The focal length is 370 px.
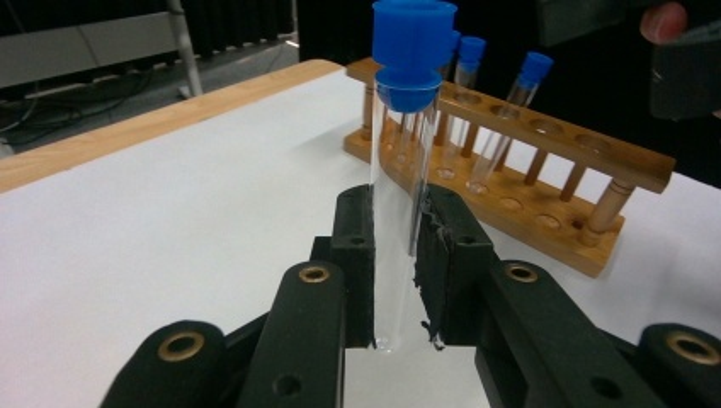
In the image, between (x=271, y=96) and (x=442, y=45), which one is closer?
(x=442, y=45)

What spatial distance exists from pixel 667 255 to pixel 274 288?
29.7 cm

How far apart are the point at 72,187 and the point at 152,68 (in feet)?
6.52

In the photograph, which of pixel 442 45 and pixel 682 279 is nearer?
pixel 442 45

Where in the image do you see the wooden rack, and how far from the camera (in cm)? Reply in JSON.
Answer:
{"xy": [545, 196], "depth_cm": 30.7}

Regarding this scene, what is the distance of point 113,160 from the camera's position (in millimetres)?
337

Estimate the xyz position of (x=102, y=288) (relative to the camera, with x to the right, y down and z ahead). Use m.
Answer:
(-0.165, 0.053, 0.234)

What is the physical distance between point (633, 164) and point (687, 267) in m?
0.12

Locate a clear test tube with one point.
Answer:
(400, 211)

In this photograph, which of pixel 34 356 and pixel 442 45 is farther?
pixel 34 356

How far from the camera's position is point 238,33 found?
7.169 feet

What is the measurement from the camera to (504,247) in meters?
0.28

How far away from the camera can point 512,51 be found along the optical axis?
0.89 meters

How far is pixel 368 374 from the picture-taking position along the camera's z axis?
7.95 inches

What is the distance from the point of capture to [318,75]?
1.839 feet

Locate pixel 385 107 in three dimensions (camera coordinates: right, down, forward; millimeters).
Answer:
(5, -18, 69)

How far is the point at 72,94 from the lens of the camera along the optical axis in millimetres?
1719

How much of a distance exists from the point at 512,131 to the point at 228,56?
2261mm

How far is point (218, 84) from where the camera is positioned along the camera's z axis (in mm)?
1890
